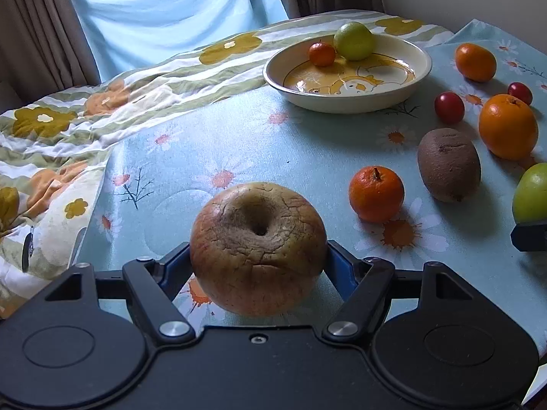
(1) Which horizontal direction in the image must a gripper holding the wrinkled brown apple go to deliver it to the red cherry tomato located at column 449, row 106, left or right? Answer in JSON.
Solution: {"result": "right"}
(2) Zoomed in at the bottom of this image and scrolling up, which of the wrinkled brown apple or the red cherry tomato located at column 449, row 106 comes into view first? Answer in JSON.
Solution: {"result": "the wrinkled brown apple"}
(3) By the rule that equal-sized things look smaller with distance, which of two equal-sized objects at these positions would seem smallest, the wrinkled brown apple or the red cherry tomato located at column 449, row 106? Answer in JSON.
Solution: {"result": "the red cherry tomato"}
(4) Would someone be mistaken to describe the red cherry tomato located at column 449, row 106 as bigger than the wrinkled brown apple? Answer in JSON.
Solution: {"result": "yes"}
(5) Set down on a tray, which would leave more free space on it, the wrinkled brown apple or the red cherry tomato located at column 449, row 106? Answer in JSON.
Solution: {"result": "the red cherry tomato"}
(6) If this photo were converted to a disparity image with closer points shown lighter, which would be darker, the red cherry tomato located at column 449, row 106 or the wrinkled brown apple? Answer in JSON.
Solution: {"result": "the red cherry tomato"}
